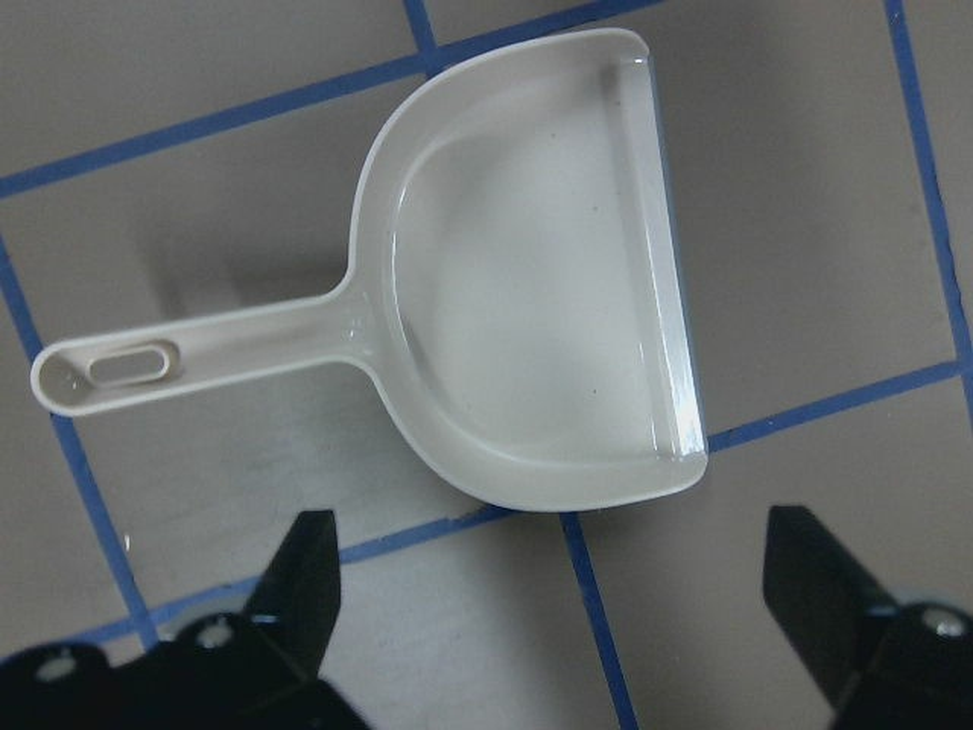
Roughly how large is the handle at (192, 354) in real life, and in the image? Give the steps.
Actual span ≈ 15.8 cm
Endpoints: (33, 384), (371, 321)
Span in pixels = √((371 − 33)² + (384 − 321)²) = 344 px
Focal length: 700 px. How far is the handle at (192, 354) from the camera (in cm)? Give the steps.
Distance from the camera = focal length × actual span / span in pixels = 700 × 15.8 / 344 = 32.2 cm
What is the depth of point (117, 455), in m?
0.37
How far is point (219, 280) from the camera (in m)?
0.38
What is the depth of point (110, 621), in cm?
37.2
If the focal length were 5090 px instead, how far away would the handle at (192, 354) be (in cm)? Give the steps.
Distance from the camera = focal length × actual span / span in pixels = 5090 × 15.8 / 344 = 233.8 cm
